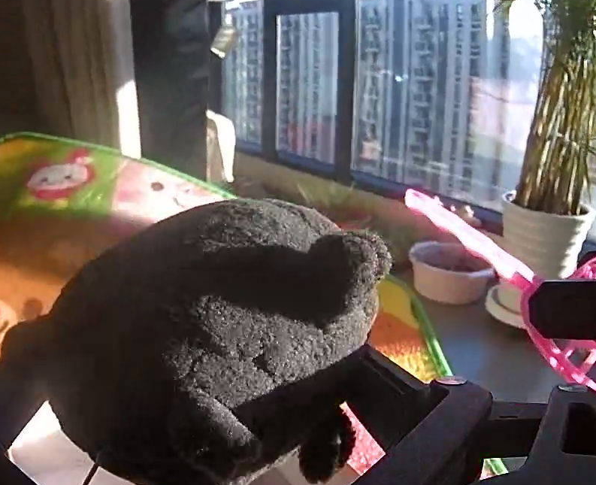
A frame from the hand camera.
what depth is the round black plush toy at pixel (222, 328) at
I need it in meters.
0.111 m
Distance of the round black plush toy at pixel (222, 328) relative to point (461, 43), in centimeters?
262.1 cm
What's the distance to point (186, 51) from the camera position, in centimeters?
112.4 cm
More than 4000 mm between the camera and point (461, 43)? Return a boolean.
false
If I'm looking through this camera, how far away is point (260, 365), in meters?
0.112 m
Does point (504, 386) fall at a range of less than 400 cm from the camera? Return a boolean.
true
